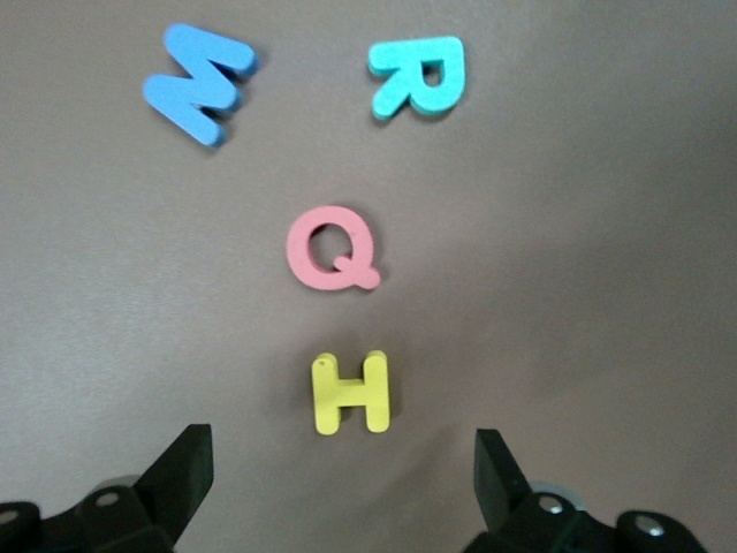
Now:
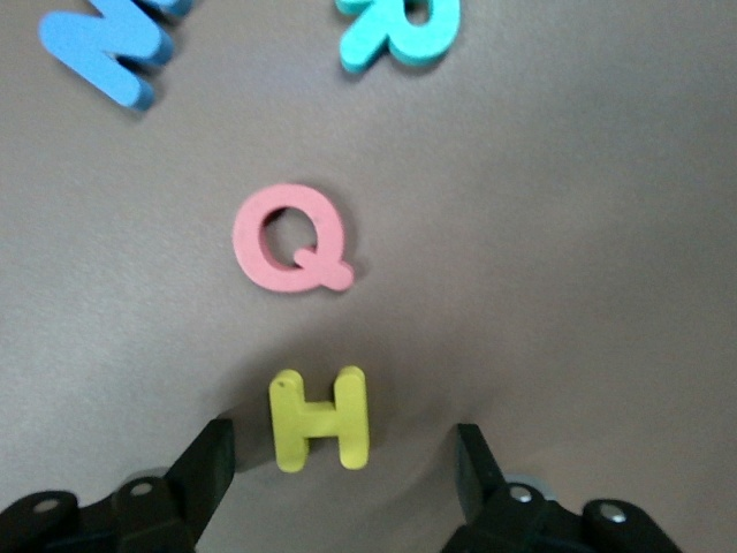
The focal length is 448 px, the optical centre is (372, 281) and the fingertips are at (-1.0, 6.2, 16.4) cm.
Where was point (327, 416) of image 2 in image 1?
[356, 389]
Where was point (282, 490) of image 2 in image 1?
[319, 449]
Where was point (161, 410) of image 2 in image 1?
[221, 385]
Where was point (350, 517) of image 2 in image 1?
[375, 473]
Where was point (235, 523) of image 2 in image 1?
[279, 479]
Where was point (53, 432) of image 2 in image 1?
[133, 404]
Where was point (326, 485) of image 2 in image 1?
[355, 445]
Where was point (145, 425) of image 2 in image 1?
[207, 397]
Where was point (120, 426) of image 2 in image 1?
[187, 398]
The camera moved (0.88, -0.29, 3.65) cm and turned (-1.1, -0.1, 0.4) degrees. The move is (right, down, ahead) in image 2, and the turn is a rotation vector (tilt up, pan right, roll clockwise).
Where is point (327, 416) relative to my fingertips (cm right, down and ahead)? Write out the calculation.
In image 1: (356, 389)
Lens distortion: small
With the camera's turn undone = (356, 389) rotated by (1.1, 0.1, -0.4) degrees = (358, 380)
Parallax in y = 380 - 416 = -36 px
Pixels from centre = 380 - 281 = 99 px
Depth = (focal length * move down - pixels from centre * move ahead) / parallax = (448 * (-0.29) - 99 * 3.65) / (-36) = (-129.92 - 361.35) / (-36) = -491.27 / (-36) = 13.6 cm
Right of the camera = (x - centre x) * depth / focal length = (327 - 372) * 13.6 / 448 = -1.4 cm
Down from the camera = (y - centre y) * depth / focal length = (416 - 281) * 13.6 / 448 = 4.1 cm
From the fingertips = (right, down, depth) - fingertips = (-1.4, 4.1, 13.6) - (-1.0, 6.2, 16.4) = (-0.4, -2.1, -2.8) cm
Between the fingers? no
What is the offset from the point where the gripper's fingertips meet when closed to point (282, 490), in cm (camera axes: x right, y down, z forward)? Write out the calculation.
In image 1: (319, 449)
Lens distortion: small
With the camera's turn undone = (319, 449) rotated by (1.1, 0.1, -0.4) degrees = (321, 440)
Parallax in y = 440 - 490 = -50 px
Pixels from centre = 440 - 281 = 159 px
Depth = (focal length * move down - pixels from centre * move ahead) / parallax = (448 * (-0.29) - 159 * 3.65) / (-50) = (-129.92 - 580.35) / (-50) = -710.27 / (-50) = 14.2 cm
Right of the camera = (x - centre x) * depth / focal length = (282 - 372) * 14.2 / 448 = -2.9 cm
Down from the camera = (y - centre y) * depth / focal length = (490 - 281) * 14.2 / 448 = 6.6 cm
From the fingertips = (right, down, depth) - fingertips = (-2.9, 6.6, 14.2) - (-1.0, 6.2, 16.4) = (-1.9, 0.4, -2.2) cm
Between the fingers? yes
